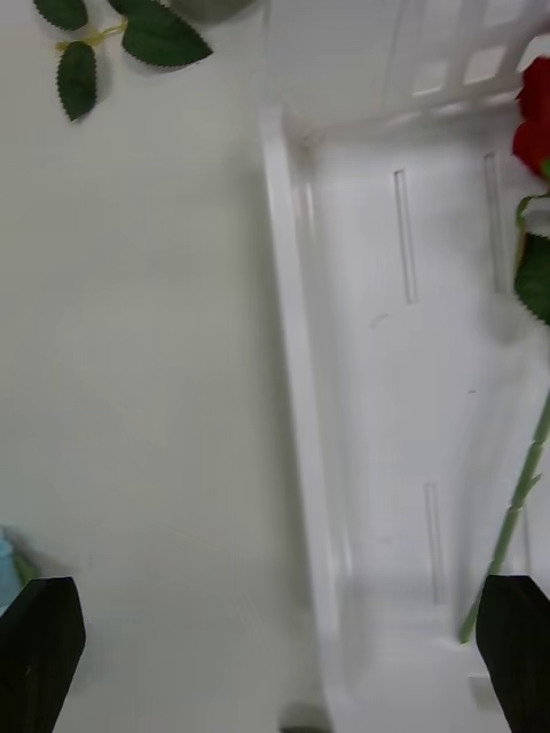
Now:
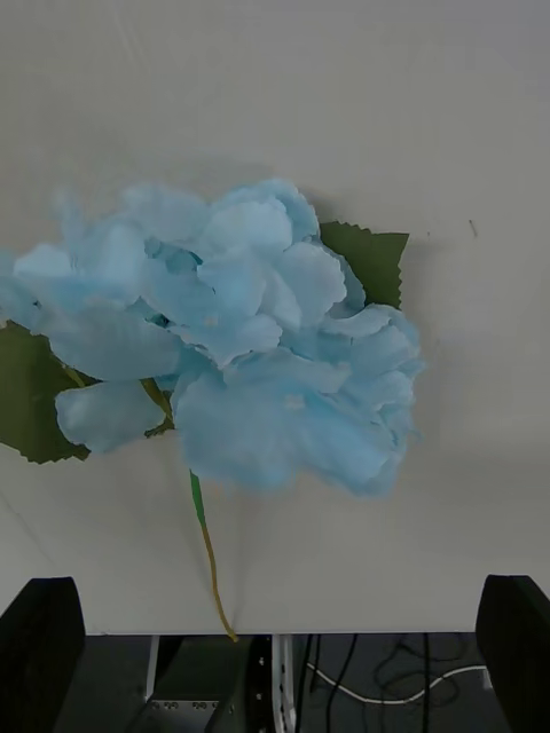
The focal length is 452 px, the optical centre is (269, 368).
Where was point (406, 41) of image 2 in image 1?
[55, 477]
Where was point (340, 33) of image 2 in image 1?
[30, 468]
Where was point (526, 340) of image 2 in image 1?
[119, 629]
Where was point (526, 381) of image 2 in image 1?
[123, 655]
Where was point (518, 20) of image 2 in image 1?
[96, 480]
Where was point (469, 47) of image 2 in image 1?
[78, 485]
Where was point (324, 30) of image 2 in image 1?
[24, 465]
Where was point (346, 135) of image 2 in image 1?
[32, 508]
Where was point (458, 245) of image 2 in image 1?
[82, 570]
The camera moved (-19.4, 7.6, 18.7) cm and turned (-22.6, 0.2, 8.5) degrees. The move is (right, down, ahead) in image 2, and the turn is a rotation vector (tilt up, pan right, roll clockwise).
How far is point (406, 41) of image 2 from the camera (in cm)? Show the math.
In image 1: (55, 477)
Lens distortion: small
With the camera's turn undone = (55, 477) rotated by (22.6, -0.2, -8.5) degrees = (64, 327)
Disparity in x = 64 - 406 = -342 px
Pixels from centre = 64 - 269 = -205 px
Depth = (focal length · move right - pixels from centre · move ahead) / disparity = (452 · (-19.4) - (-205) · 18.7) / (-342) = (-8768.8 - (-3833.5)) / (-342) = -4935.3 / (-342) = 14.4 cm
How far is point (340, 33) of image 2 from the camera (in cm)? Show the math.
In image 1: (30, 468)
Lens distortion: small
With the camera's turn undone = (30, 468) rotated by (22.6, -0.2, -8.5) degrees = (37, 322)
Disparity in x = 37 - 340 = -303 px
Pixels from centre = 37 - 269 = -232 px
Depth = (focal length · move right - pixels from centre · move ahead) / disparity = (452 · (-19.4) - (-232) · 18.7) / (-303) = (-8768.8 - (-4338.4)) / (-303) = -4430.4 / (-303) = 14.6 cm
